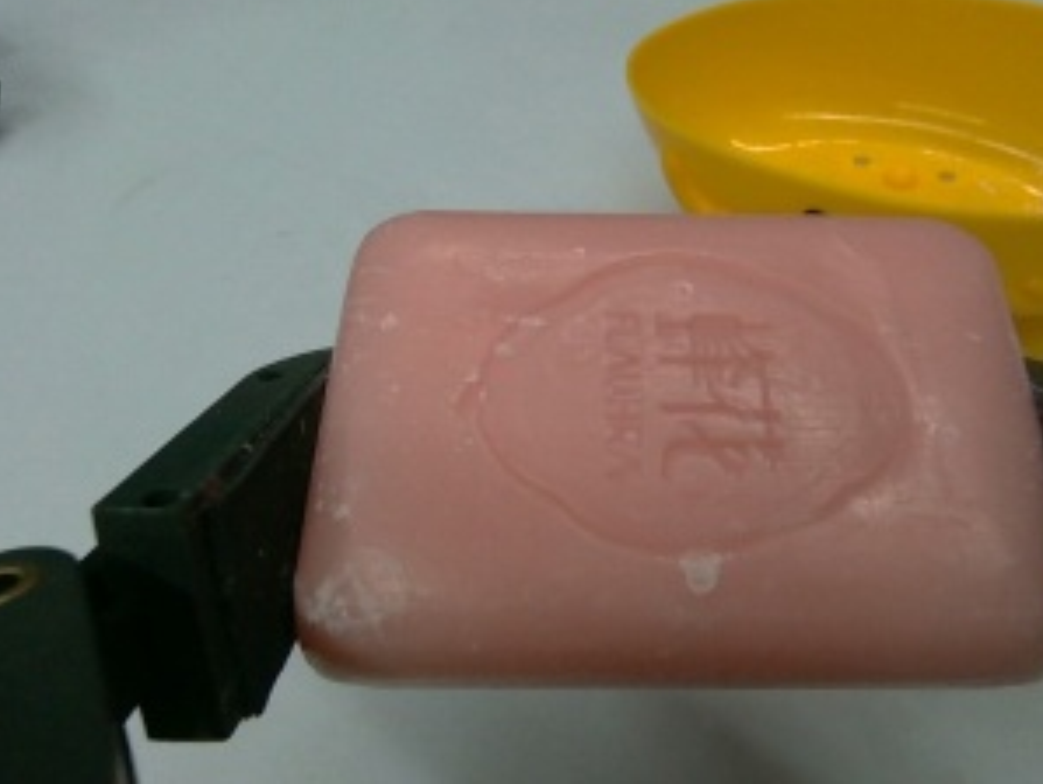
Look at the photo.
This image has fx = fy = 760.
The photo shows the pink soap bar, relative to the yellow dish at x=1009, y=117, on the left.
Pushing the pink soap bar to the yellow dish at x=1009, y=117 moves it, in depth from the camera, farther
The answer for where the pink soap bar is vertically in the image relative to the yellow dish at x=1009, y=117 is down.
